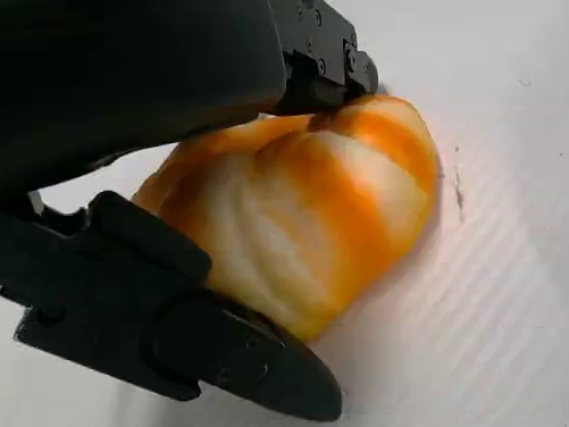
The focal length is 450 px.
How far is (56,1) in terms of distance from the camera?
2.27 inches

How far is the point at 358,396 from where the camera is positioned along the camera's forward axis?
0.122 meters

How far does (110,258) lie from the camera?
0.266ft

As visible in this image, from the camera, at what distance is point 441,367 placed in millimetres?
116

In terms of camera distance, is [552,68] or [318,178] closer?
[318,178]

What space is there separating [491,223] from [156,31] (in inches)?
4.22

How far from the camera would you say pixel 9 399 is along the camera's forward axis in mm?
195

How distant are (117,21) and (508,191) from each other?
117mm

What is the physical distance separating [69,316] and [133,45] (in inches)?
1.90

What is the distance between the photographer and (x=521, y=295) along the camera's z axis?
115 mm

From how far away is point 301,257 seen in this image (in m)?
0.114

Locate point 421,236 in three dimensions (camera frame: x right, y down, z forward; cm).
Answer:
(4.3, 0.7, 13.9)

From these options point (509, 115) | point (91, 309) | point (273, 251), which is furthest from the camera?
point (509, 115)

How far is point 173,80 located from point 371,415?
9.8 cm

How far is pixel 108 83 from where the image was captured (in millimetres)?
61

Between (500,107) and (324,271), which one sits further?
(500,107)

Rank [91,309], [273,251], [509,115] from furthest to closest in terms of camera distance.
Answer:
[509,115], [273,251], [91,309]

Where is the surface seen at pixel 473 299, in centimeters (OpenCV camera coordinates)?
(5.2, 2.4, 12.1)

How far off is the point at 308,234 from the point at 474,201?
0.189 ft

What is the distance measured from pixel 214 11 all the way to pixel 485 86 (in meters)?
0.123

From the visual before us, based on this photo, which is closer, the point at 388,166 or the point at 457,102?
the point at 388,166

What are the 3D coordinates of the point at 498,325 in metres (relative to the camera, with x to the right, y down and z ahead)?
(0.055, 0.029, 0.115)

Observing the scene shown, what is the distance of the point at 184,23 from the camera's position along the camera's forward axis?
0.068m
